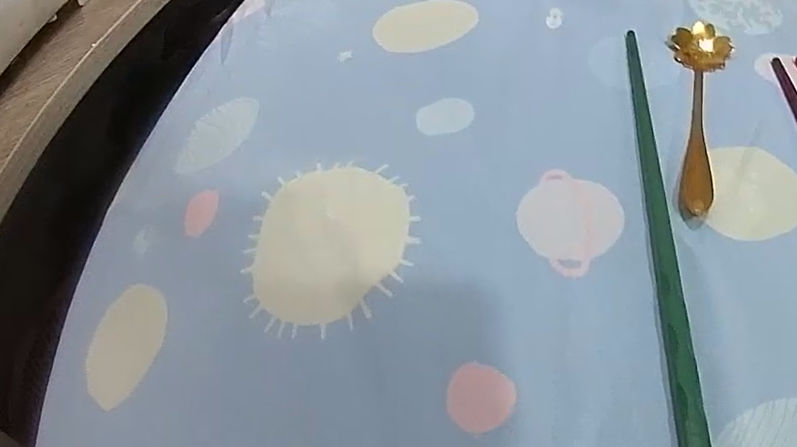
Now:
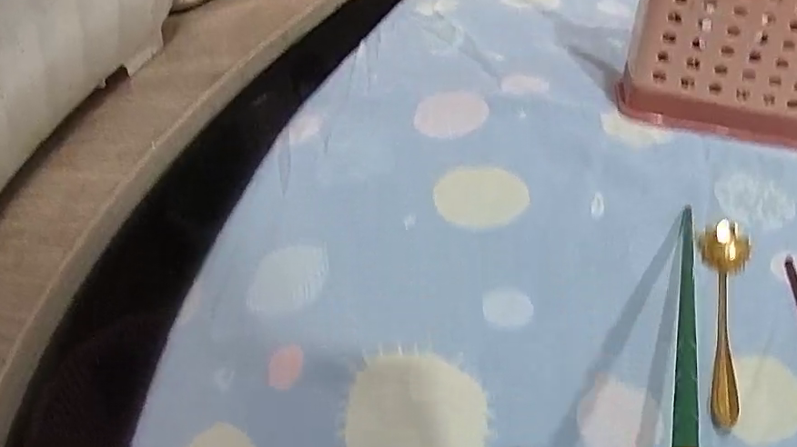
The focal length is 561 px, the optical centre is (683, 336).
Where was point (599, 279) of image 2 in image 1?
[551, 81]
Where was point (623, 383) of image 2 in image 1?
[575, 178]
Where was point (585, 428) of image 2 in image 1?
[527, 227]
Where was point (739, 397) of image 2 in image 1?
[715, 188]
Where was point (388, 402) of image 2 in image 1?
[302, 227]
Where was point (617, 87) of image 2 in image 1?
out of view
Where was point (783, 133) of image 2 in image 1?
out of view
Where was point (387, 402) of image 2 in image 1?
[301, 227]
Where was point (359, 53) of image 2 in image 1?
out of view
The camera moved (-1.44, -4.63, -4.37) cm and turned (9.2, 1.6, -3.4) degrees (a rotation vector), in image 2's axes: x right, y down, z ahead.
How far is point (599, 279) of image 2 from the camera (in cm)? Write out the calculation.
Same point in image 1: (551, 81)
Lens distortion: too large to triangulate
Depth by eye ≈ 26.6 cm
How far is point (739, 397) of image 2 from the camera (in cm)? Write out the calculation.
Same point in image 1: (715, 188)
Lens distortion: small
Without the rotation = (715, 188) rotated by (-9.2, -1.6, 3.4) degrees = (704, 283)
Disparity in y = 283 - 397 = -114 px
Pixels from centre = 283 - 336 = -53 px
Depth = (focal length * move down - pixels from centre * move ahead) / disparity = (561 * (-4.63) - (-53) * (-4.37)) / (-114) = (-2597.43 - 231.61) / (-114) = -2829.04 / (-114) = 24.8 cm
